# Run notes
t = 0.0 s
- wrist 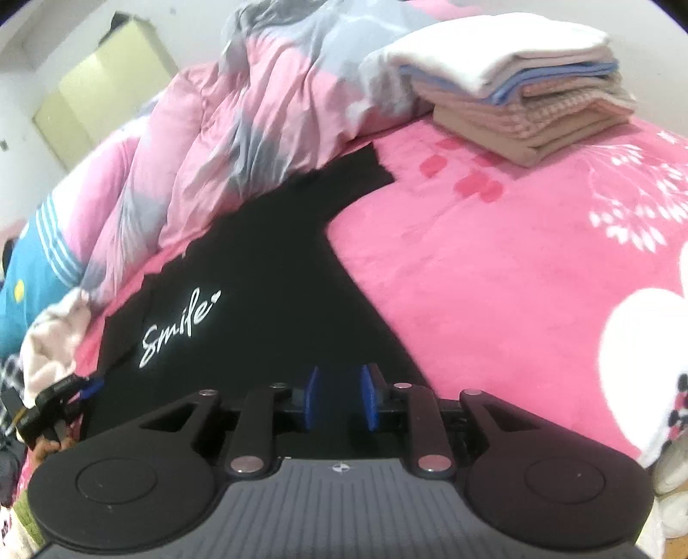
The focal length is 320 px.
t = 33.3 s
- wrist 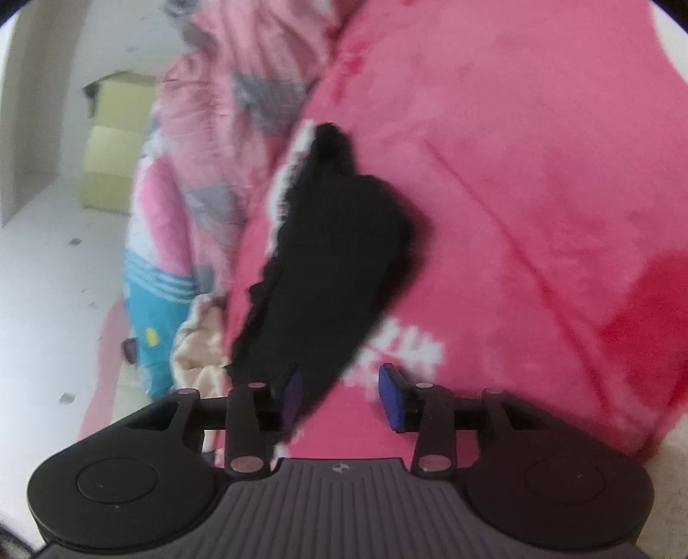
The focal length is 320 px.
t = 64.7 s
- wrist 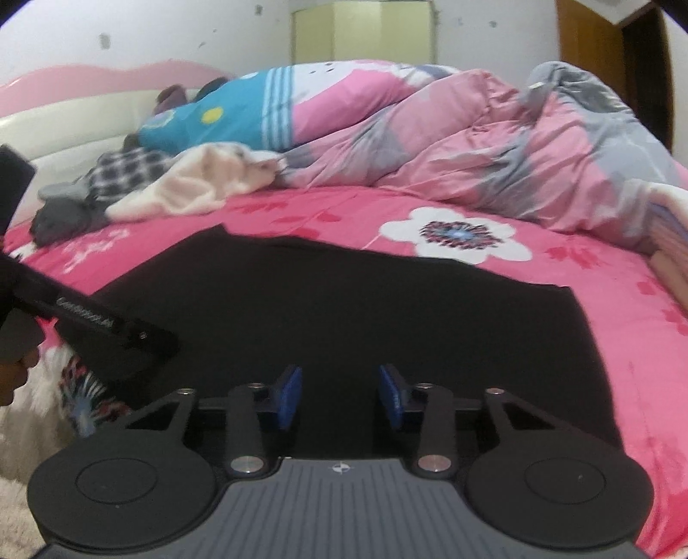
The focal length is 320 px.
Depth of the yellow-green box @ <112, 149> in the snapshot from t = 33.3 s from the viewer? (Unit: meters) 1.631 metres
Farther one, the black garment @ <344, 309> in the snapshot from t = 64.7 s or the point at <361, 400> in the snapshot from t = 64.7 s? The black garment @ <344, 309> in the snapshot from t = 64.7 s
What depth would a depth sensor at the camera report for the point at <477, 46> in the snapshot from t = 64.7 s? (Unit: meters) 1.740 metres
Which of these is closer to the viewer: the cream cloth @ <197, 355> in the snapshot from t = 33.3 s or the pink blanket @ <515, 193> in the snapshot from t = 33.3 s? The pink blanket
